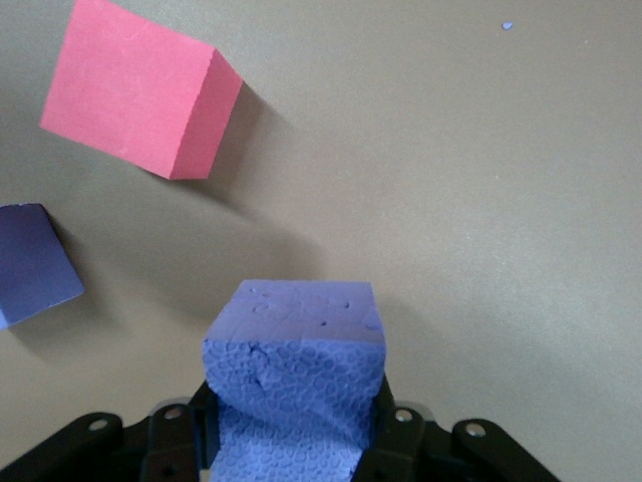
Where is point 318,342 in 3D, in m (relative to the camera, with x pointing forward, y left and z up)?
(0.121, 0.002, -0.030)

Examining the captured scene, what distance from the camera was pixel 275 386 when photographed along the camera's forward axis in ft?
0.407

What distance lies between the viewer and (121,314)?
240 millimetres

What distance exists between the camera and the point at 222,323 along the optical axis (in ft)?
0.433

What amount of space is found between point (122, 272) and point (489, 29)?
0.255m

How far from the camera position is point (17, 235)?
0.203 m

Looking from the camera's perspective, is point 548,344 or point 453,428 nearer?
point 453,428

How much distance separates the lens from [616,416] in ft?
0.829

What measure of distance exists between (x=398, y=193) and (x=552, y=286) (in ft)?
0.369

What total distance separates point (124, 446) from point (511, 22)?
0.262m

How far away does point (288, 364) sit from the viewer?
0.122 metres

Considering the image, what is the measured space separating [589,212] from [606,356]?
95 millimetres

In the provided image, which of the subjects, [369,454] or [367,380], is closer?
[369,454]

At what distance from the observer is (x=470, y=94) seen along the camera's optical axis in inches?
8.65

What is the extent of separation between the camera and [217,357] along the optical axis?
123mm

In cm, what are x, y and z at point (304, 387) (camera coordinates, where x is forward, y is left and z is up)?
(12.4, 0.6, -4.5)
